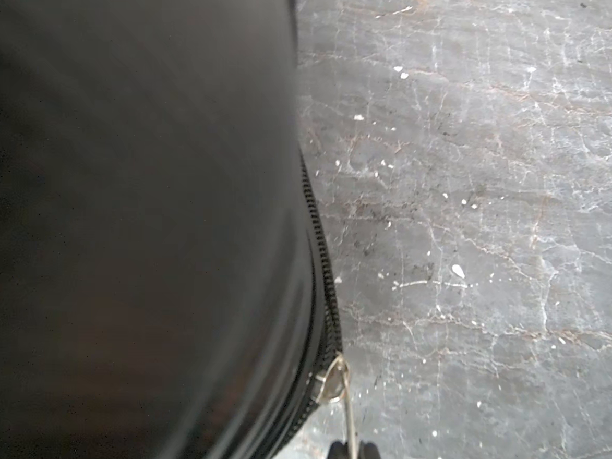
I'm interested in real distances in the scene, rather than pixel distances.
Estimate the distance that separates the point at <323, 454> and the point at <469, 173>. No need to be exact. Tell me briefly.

Looks like 7 inches.

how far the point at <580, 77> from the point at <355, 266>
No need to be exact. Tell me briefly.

They're about 9 inches apart.

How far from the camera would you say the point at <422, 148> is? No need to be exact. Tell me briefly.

I'd say 9 inches.

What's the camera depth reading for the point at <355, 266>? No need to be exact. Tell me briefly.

Close to 8 inches.

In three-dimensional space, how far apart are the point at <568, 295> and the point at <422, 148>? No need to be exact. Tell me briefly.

About 5 inches.

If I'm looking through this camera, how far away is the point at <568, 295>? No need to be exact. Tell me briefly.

8 inches from the camera.

